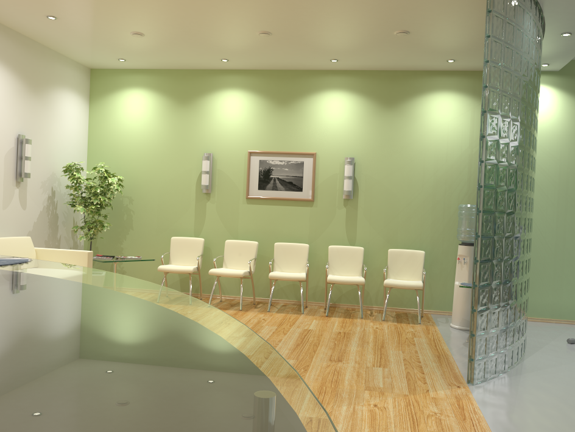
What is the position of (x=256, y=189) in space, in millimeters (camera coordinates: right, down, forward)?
(-455, -384, 7848)

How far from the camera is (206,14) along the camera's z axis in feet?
18.7

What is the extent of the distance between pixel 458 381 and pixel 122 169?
5.82 m

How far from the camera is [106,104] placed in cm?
823

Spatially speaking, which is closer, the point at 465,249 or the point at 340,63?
the point at 465,249

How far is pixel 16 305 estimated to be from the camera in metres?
1.02

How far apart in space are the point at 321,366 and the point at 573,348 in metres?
2.99

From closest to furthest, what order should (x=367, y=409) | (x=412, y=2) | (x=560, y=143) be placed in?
(x=367, y=409), (x=412, y=2), (x=560, y=143)

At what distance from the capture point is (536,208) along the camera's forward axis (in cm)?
721

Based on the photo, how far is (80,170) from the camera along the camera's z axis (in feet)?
24.8

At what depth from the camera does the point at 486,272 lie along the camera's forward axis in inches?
173

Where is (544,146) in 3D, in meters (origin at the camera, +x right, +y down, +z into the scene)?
(3.44, -0.93, 7.19)

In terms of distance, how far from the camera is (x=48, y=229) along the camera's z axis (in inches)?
292

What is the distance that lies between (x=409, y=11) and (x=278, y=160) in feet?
10.0

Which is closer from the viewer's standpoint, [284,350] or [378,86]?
[284,350]

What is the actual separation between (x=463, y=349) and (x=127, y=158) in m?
5.47

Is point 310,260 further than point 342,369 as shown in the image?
Yes

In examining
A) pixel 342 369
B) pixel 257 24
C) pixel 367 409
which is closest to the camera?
pixel 367 409

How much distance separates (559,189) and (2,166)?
23.1 feet

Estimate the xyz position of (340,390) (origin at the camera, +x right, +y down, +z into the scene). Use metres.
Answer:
(0.40, 1.32, 4.07)

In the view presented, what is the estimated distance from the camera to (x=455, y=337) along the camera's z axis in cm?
606

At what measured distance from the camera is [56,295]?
1154 mm

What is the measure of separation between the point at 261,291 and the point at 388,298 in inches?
75.9
